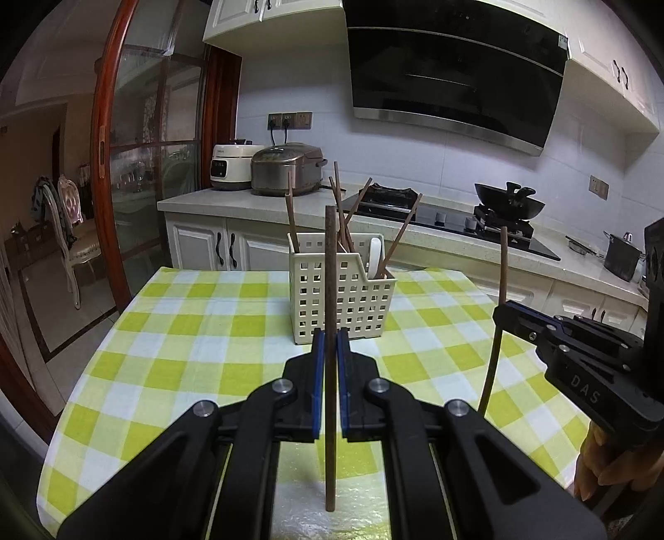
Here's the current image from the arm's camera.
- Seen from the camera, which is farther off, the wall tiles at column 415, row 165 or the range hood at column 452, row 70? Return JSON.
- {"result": "wall tiles"}
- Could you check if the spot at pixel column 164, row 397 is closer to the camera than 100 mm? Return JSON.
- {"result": false}
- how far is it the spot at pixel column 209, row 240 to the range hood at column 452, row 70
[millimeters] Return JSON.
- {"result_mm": 1183}
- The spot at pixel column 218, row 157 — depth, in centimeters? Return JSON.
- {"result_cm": 103.2}
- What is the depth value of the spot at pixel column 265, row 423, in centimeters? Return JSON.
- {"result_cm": 6.0}
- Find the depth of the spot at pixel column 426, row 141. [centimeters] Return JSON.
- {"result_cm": 103.6}
